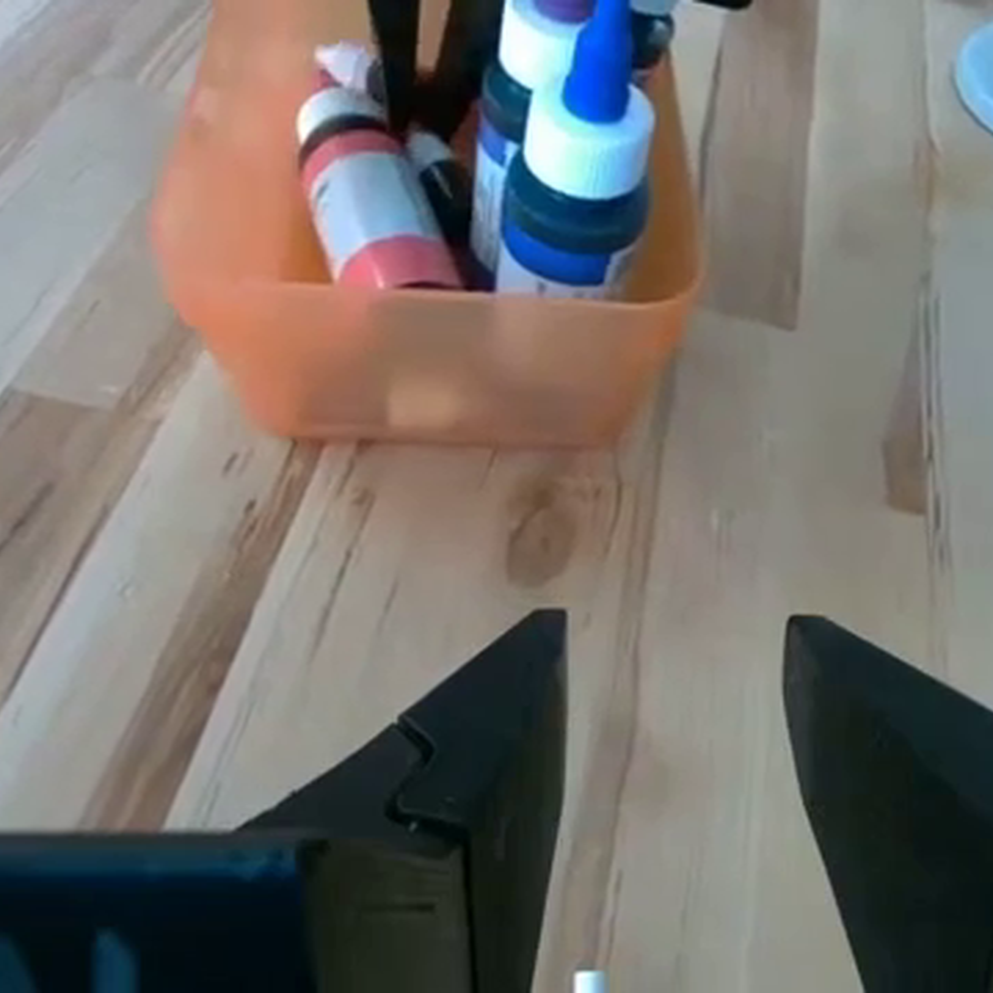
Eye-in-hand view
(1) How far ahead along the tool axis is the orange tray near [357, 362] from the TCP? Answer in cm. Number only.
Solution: 11.6
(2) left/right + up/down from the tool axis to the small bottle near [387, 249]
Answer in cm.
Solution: 6.8 left / 3.9 up
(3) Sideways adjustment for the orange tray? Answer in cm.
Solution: 7.1 left
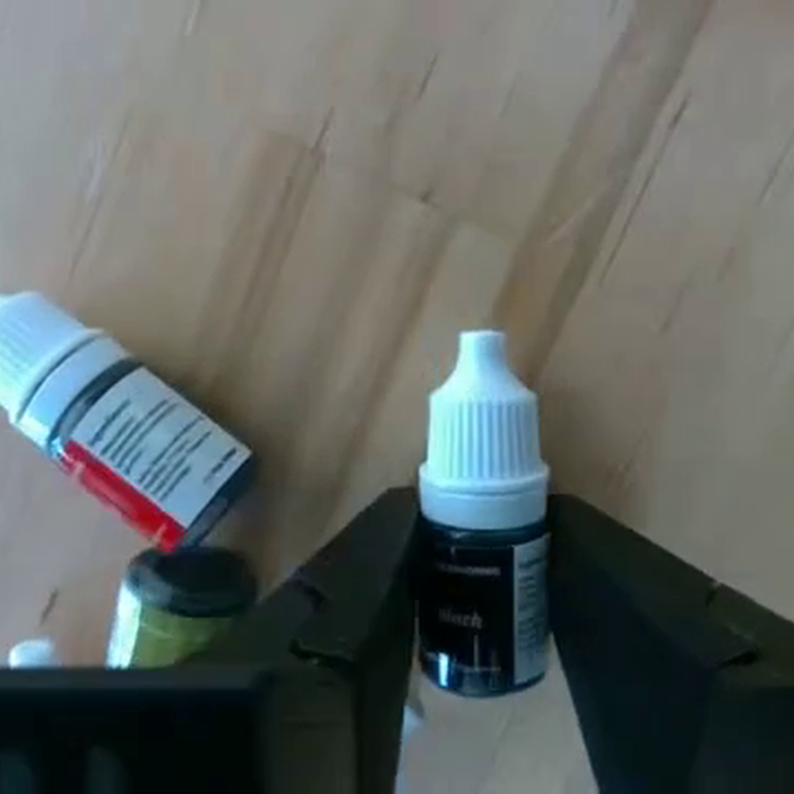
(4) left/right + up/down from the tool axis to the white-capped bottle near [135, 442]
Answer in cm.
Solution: 4.6 left / 2.1 up
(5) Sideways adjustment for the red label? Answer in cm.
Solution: 5.0 left
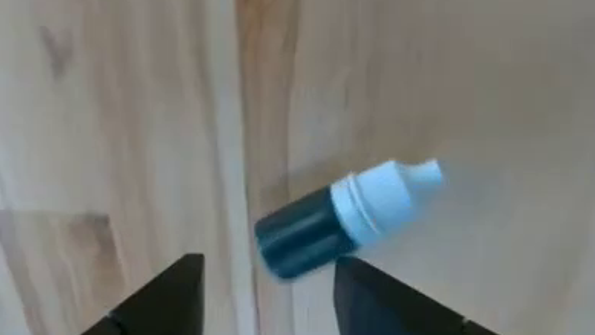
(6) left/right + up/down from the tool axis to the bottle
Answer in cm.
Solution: 2.2 right / 0.8 up
